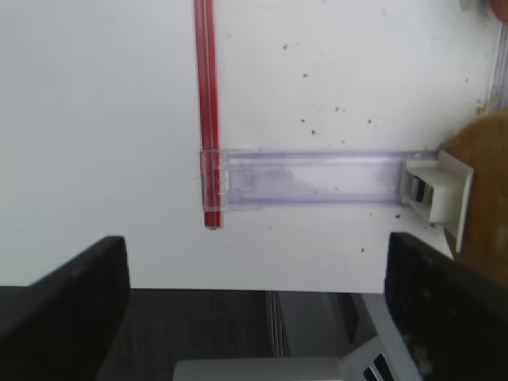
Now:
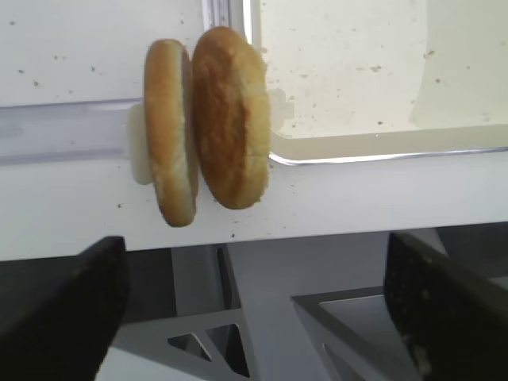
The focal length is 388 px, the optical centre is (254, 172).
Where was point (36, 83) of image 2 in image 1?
[313, 132]
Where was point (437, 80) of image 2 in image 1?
out of view
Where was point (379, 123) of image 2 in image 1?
out of view
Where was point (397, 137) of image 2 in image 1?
out of view
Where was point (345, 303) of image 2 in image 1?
hidden
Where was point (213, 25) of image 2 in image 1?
[499, 84]
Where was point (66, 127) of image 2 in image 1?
[331, 174]
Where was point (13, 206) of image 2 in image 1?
[265, 242]
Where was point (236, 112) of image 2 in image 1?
out of view
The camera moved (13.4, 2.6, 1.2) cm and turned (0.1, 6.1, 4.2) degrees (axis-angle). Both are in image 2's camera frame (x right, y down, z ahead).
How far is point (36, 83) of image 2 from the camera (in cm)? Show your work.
Same point in image 1: (313, 132)
Lens distortion: small
With the camera's turn undone = (313, 132) rotated by (-0.1, -6.1, -4.2) degrees = (268, 130)
Disparity in x = 268 − 36 = 232 px
Pixels from centre = 268 − 254 = 14 px
Depth = (focal length × move right − pixels from centre × move ahead) / disparity = (388 × 13.4 − 14 × 1.2) / 232 = (5199.2 − 16.8) / 232 = 5182.4 / 232 = 22.3 cm
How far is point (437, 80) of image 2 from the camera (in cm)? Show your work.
Same point in image 1: out of view, so can't triangulate
Depth ≈ 24.2 cm
